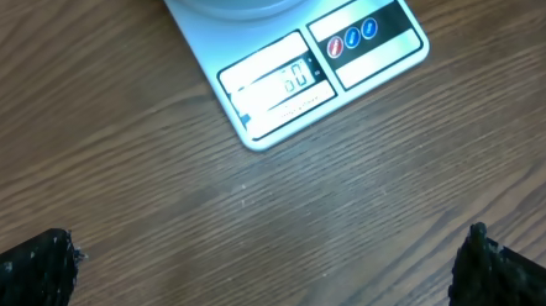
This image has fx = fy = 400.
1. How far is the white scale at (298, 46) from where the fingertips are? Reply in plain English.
Distance from the claw tips to the white scale is estimated at 8 inches.
